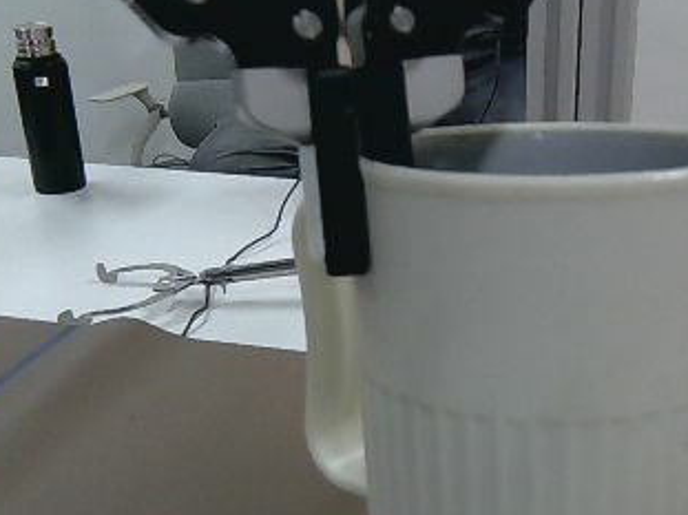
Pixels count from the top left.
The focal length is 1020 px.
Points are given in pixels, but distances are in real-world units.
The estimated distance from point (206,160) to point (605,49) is forty-four inches.
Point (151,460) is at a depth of twenty-six inches.
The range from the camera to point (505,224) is seven inches.
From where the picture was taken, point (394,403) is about eight inches away.
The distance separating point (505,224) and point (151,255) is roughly forty-four inches.
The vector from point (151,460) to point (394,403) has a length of eighteen inches.
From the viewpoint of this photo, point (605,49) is twenty-three inches away.
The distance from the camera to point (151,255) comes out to fifty inches.
